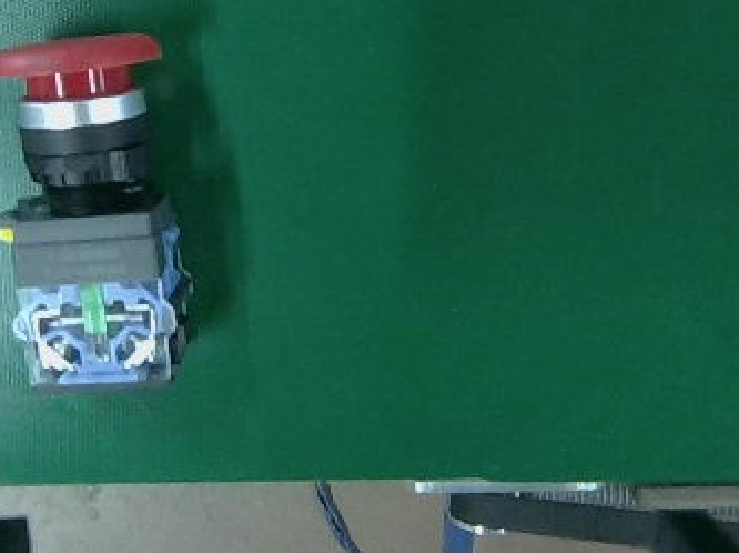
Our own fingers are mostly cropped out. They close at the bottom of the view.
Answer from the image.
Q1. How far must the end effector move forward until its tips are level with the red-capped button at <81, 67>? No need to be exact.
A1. 0.08 metres.

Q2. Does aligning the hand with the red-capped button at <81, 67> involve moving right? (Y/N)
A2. N.

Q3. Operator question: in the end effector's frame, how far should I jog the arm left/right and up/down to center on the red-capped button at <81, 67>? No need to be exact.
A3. Left 0.05 metres, up 0.07 metres.

